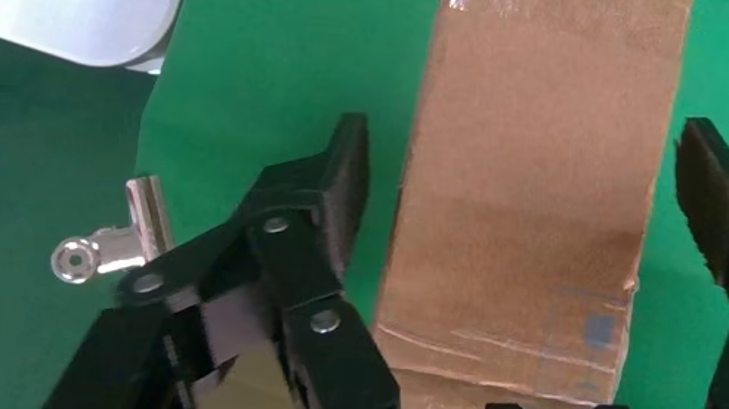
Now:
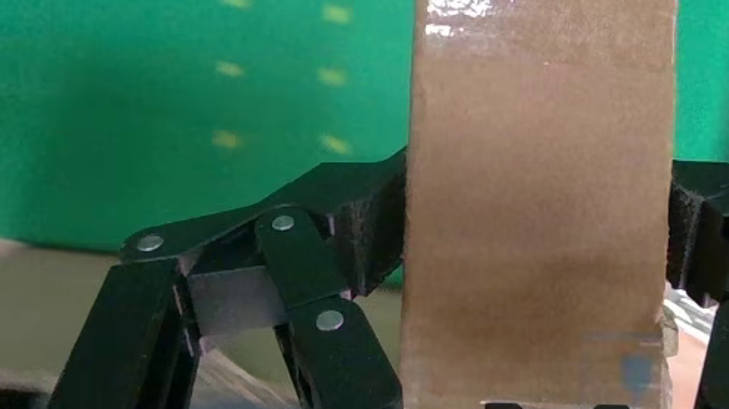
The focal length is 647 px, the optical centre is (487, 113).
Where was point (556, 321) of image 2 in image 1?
moved
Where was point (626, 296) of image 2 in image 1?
moved
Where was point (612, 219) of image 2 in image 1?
moved
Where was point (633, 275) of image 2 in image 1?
moved
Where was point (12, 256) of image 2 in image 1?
hidden
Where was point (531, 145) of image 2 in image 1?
moved
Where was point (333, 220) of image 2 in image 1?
on the gripper
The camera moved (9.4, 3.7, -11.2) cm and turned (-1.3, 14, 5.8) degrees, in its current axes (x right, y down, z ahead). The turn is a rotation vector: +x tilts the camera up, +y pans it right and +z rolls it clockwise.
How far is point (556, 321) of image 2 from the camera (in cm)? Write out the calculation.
Same point in image 1: it moved, so can't triangulate
Estimated depth: about 12.9 cm
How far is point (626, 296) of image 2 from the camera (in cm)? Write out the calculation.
Same point in image 1: it moved, so can't triangulate
Estimated depth: about 12.9 cm
